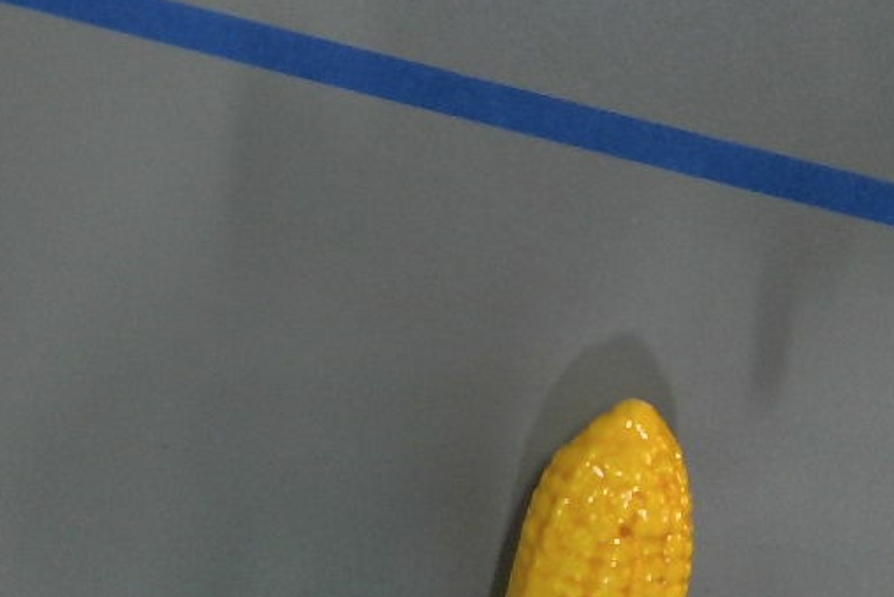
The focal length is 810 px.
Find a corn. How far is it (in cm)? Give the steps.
Pixel: (604, 550)
Edges: (525, 518), (690, 518)
Apparent size = 690 - 525 = 165 px
Real size ≈ 3.7 cm
Depth = focal length × real size / apparent size = 810 × 3.7 / 165 = 18.2 cm
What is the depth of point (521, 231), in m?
0.193
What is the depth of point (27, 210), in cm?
19.1
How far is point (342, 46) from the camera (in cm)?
18.6
